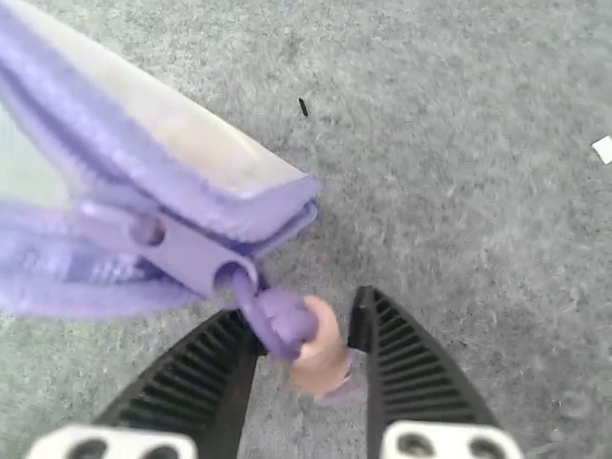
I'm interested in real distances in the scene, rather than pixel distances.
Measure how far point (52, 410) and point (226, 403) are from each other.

21 centimetres

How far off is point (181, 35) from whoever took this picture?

32 centimetres

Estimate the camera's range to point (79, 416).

24 centimetres

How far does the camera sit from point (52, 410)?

25 centimetres

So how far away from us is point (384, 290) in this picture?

24 centimetres

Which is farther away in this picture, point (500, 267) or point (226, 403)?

point (500, 267)

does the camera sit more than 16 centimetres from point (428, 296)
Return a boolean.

true

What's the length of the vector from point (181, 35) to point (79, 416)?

26 centimetres

